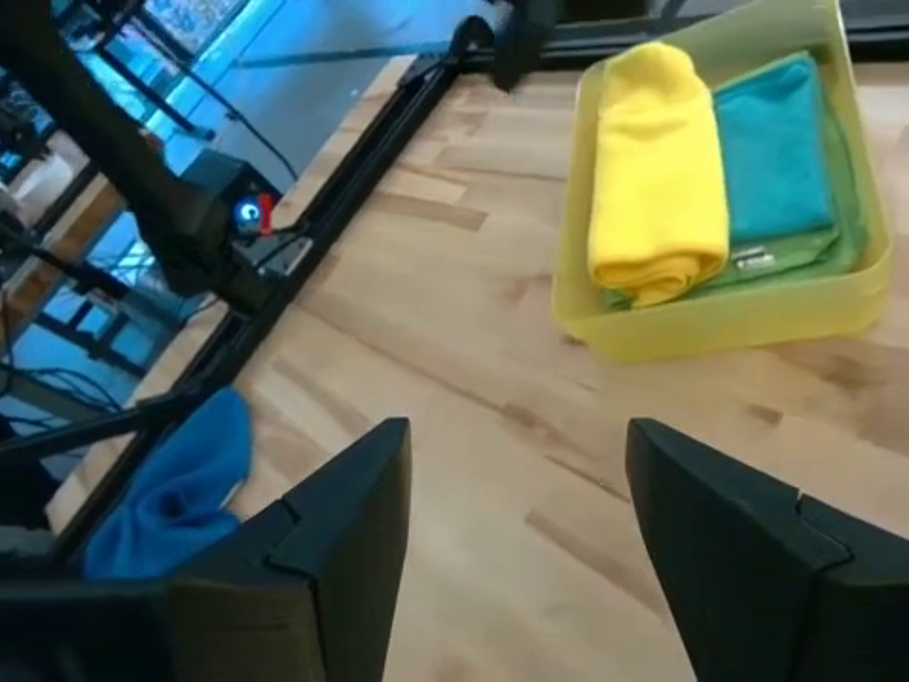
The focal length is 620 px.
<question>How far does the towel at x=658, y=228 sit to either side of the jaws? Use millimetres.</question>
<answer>Right by 103 millimetres.</answer>
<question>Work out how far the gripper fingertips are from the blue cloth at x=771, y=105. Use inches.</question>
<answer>About 16.6 inches.</answer>
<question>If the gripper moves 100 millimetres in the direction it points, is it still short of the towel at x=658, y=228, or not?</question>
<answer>Yes.</answer>
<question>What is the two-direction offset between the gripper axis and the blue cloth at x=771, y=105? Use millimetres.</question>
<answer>Right by 197 millimetres, up by 59 millimetres.</answer>
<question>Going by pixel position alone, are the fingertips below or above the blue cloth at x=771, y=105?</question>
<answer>Below.</answer>
